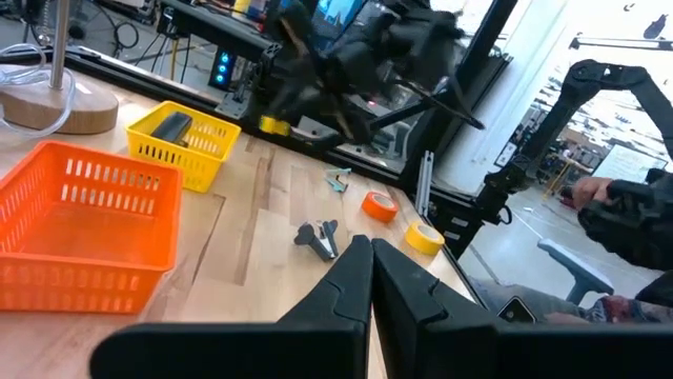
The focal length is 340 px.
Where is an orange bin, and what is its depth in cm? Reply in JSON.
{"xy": [89, 200], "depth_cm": 32.2}
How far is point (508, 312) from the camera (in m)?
0.437
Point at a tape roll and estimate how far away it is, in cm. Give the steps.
Location: (424, 238)
Edges: (408, 229), (440, 248)
Apparent size = sqrt((440 - 408)**2 + (248 - 229)**2) = 37 px
Physical size ~ 6.0 cm
Distance from the camera = focal length * physical size / apparent size = 340 * 6.0 / 37 = 55.1 cm
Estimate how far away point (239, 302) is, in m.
0.306
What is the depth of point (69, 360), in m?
0.208
